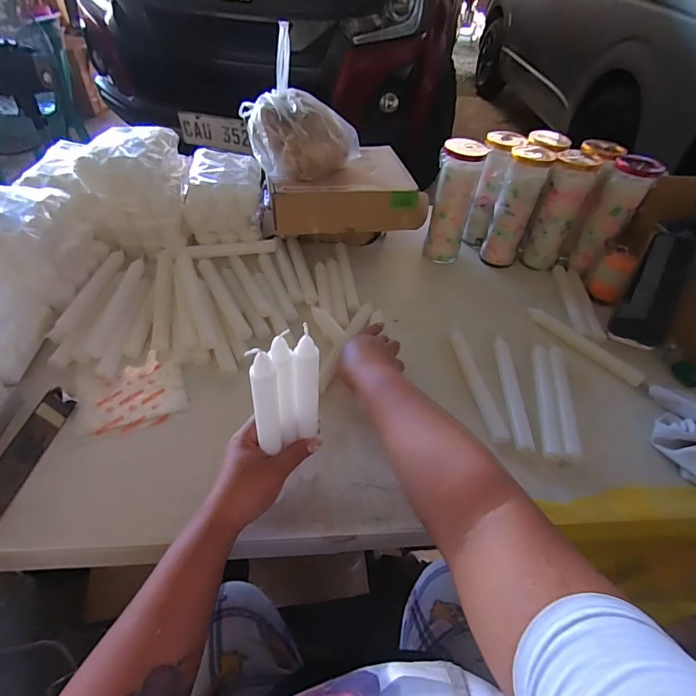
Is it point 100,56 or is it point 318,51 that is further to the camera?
point 100,56

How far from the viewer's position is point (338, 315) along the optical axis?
0.661 meters

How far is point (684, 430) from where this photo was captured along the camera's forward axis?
525mm

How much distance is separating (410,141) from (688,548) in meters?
1.926

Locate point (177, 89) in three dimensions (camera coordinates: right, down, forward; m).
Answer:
(-0.787, -1.195, 1.914)

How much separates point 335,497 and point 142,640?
0.688 feet

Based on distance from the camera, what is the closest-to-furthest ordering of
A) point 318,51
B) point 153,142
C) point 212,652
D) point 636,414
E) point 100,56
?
point 212,652 → point 636,414 → point 153,142 → point 318,51 → point 100,56

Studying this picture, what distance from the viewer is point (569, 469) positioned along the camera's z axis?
0.503 metres

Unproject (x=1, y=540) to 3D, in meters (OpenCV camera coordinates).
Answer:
(-0.340, 0.189, 0.407)

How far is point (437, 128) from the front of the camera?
2.073 meters

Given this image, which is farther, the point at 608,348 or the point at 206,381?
the point at 608,348

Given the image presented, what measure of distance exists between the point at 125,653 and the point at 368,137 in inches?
75.91

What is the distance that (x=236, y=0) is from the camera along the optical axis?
1.642 meters

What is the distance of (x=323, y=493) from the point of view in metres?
0.458

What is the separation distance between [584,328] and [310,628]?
0.786 meters

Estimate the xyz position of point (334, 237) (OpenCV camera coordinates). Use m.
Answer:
(-0.026, -0.220, 0.826)

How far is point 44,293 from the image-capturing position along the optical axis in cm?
58.8

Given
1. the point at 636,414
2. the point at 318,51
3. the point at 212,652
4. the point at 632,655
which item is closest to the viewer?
the point at 632,655

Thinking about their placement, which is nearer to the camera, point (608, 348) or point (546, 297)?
point (608, 348)

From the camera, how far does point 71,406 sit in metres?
0.518

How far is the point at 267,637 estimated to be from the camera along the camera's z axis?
53.8 centimetres

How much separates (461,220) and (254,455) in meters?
0.587

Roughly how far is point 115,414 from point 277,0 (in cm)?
185.3
